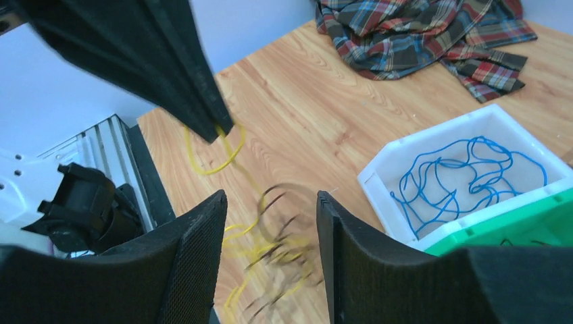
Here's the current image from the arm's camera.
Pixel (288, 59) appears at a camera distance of 61 centimetres.
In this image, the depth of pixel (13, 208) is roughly 28 centimetres.
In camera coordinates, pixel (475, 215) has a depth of 28 centimetres.
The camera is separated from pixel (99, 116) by 61 centimetres.
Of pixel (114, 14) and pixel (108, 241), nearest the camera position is pixel (114, 14).
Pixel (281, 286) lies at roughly 35 centimetres from the camera.
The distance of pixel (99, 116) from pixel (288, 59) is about 42 centimetres.
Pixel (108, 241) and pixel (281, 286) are 23 centimetres apart.
